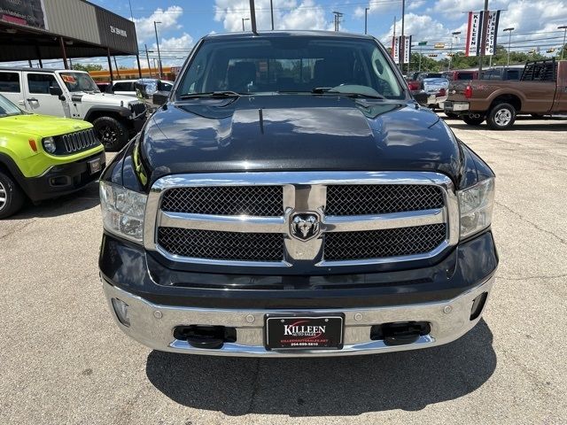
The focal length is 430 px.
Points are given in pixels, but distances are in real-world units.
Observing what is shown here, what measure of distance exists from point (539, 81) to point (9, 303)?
14352mm

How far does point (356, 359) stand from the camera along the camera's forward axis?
8.35 ft

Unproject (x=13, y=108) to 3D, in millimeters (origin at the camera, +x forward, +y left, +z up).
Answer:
(6137, 3834, 1479)

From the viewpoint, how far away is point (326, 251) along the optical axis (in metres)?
1.90

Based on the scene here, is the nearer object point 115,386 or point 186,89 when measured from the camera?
point 115,386

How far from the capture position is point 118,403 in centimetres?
221

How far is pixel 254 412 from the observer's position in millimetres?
2154

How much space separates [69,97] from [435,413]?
10131 mm

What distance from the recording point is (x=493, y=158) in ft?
28.2

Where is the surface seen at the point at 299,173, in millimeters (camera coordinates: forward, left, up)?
(1788, -68, 160)

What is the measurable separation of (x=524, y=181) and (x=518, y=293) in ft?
13.6

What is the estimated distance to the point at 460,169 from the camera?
199 centimetres

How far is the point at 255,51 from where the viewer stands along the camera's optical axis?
11.2ft

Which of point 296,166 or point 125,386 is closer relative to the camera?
point 296,166

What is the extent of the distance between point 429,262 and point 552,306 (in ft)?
5.79

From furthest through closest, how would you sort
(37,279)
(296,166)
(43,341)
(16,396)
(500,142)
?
(500,142)
(37,279)
(43,341)
(16,396)
(296,166)

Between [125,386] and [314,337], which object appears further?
[125,386]

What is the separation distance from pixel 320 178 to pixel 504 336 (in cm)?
185

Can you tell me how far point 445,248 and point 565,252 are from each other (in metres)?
2.84

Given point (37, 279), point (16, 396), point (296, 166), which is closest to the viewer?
point (296, 166)

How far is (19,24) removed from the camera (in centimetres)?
1527

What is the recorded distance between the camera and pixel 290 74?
10.7 ft

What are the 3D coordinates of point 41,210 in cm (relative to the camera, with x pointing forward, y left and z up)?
(565, 317, 3)
